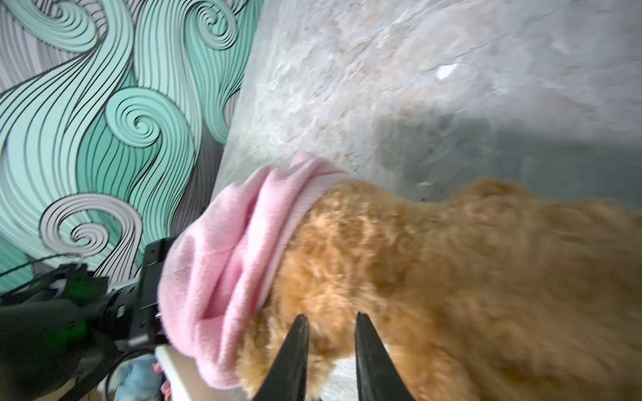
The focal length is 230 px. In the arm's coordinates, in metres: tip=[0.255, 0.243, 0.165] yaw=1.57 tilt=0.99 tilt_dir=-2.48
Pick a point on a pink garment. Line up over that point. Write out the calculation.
Pink garment: pixel (224, 258)
Spot straight below the gripper: (351, 318)
Offset right in the image: about -0.071 m
Offset up in the image: about 0.026 m
Image right, in the arm's axes = (cos(yaw), sin(yaw)) = (cos(1.57), sin(1.57)) = (0.001, 1.000)
Image up, in the arm's axes = (-sin(yaw), cos(yaw)) = (-1.000, 0.001)
Move = offset right * image right + offset up * image up = -0.071 * (0.001, 1.000) + 0.026 * (-1.000, 0.001) = (-0.026, -0.071) m
Target = tip + move = (0.255, 0.243) + (-0.026, -0.071) = (0.229, 0.172) m
Length of the move = sqrt((-0.026)^2 + (-0.071)^2) = 0.076 m
Lined up already (within 0.02 m)? 0.076 >= 0.02, so no
